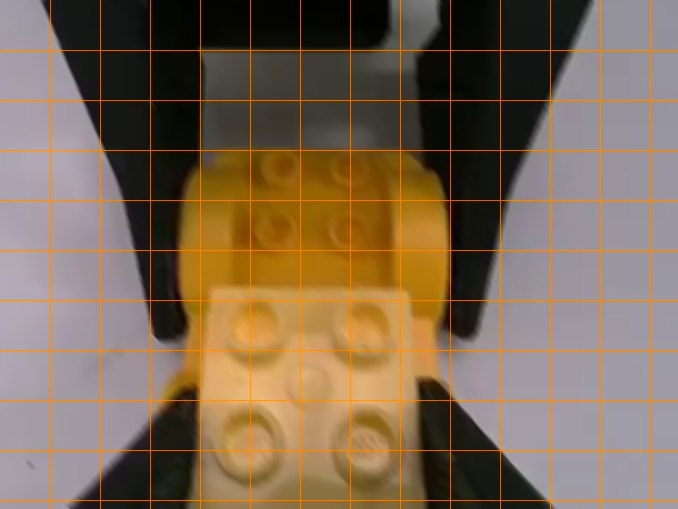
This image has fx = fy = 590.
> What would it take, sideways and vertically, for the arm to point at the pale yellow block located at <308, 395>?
Left by 0 millimeters; up by 12 millimeters.
